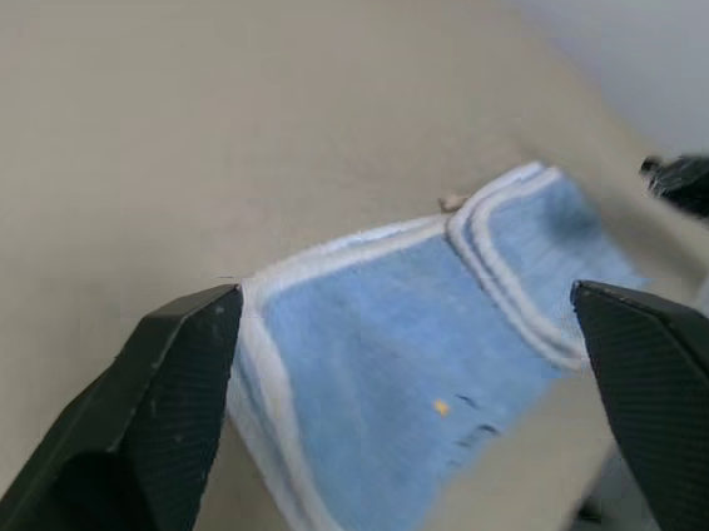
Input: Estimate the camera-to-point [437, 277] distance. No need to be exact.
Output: Depth: 11 inches.
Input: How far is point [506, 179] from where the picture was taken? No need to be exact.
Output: It's about 14 inches away.
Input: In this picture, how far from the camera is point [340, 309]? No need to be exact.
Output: The depth is 9 inches.
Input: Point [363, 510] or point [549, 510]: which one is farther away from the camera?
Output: Looks like point [549, 510].
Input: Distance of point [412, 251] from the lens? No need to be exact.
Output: It's roughly 11 inches from the lens.
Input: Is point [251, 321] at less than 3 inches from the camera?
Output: nope
